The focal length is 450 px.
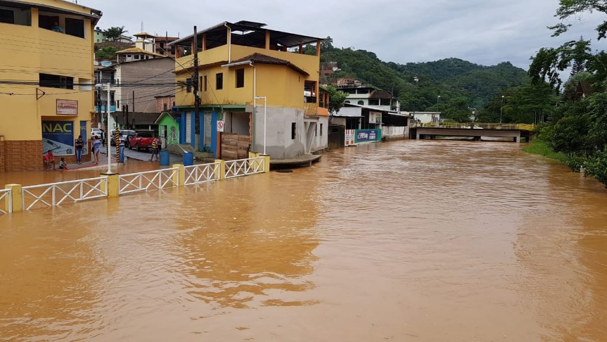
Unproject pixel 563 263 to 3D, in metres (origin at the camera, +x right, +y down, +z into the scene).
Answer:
(5.82, 2.06, 10.14)

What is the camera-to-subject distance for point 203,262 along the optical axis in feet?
31.8

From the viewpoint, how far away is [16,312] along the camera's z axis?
7039mm

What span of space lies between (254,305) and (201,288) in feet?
4.31

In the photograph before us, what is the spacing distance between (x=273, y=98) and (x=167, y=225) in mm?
16408

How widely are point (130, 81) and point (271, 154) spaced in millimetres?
36007

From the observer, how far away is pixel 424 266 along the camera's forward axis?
970 centimetres

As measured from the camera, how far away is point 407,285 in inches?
338

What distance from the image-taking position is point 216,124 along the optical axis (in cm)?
3064

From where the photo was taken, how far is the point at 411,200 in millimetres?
17672

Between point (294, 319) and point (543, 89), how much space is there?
277 ft

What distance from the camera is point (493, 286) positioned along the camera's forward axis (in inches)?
339

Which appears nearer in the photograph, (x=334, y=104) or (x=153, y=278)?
(x=153, y=278)

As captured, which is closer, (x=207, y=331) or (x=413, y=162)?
(x=207, y=331)

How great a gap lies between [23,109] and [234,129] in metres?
12.4

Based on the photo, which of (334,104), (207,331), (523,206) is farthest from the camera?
(334,104)

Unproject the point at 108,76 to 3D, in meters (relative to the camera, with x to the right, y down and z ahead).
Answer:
(-25.75, -12.50, 59.88)

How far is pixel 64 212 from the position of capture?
1404cm

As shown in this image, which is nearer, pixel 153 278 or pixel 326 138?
pixel 153 278

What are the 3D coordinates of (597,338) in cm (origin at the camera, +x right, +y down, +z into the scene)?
(432, 246, 665)

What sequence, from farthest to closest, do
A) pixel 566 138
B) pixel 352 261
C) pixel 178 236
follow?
pixel 566 138 > pixel 178 236 > pixel 352 261

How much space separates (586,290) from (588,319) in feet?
4.90

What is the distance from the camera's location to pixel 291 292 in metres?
8.16
